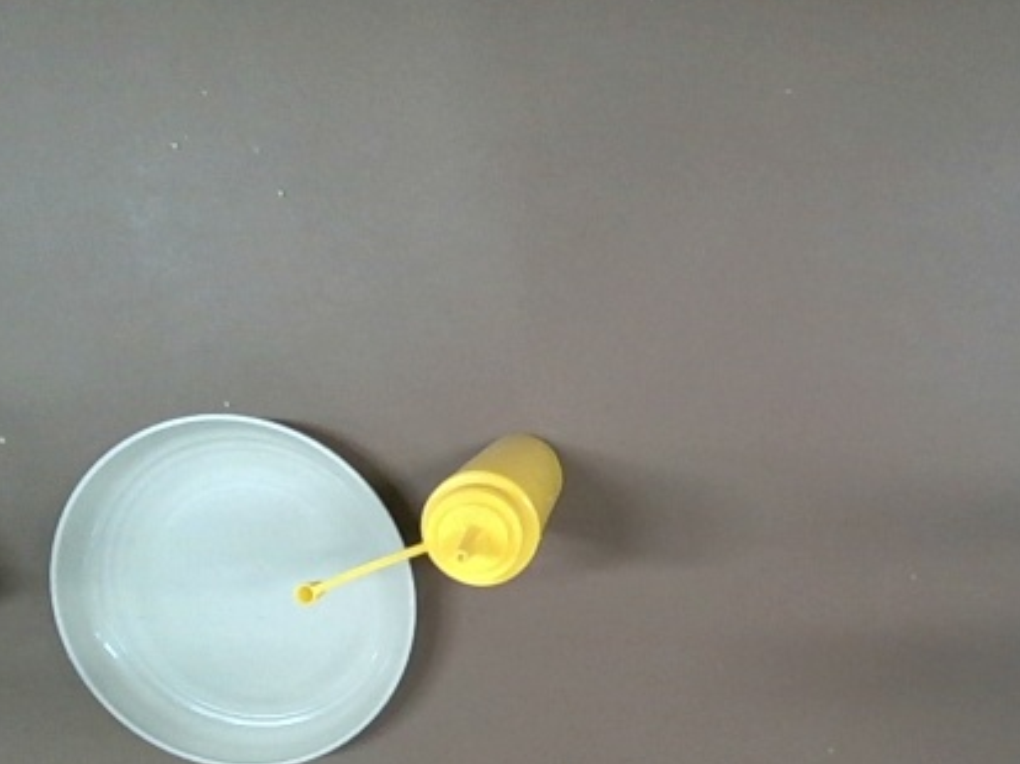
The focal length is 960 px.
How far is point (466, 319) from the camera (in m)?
0.504
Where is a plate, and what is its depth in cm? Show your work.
Pixel: (188, 536)
Edge pixels: (52, 591), (412, 591)
Span in the image = 412 - 52 = 360 px
Physical span ≈ 19.4 cm
Depth = focal length · physical span / span in the image = 960 · 19.4 / 360 = 51.7 cm
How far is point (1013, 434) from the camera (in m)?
0.514
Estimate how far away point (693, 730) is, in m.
0.549
